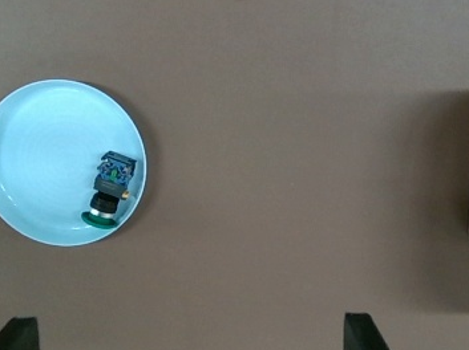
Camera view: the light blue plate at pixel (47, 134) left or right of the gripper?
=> Left.
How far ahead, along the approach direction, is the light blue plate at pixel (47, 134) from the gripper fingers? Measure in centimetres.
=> 40.5 centimetres.
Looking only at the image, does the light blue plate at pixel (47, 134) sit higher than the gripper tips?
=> Yes.
